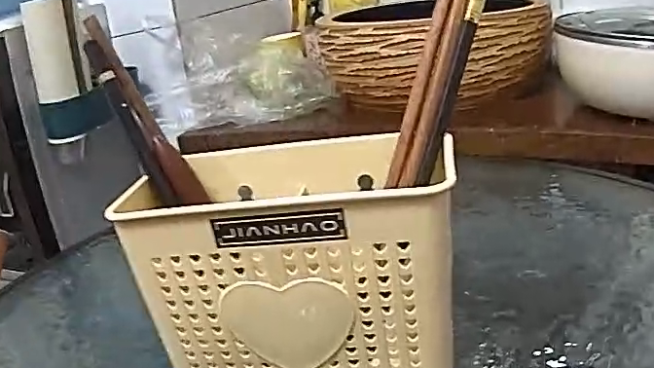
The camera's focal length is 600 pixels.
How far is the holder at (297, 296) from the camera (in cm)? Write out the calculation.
Real size ≈ 13.3 cm
Edge pixels: (147, 308), (451, 301)
Size in the image = √((451 − 147)² + (308 − 301)²) = 304 px
Distance = focal length × real size / size in the image = 600 × 13.3 / 304 = 26.2 cm
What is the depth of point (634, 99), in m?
0.701
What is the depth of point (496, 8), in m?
0.984
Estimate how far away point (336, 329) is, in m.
0.249
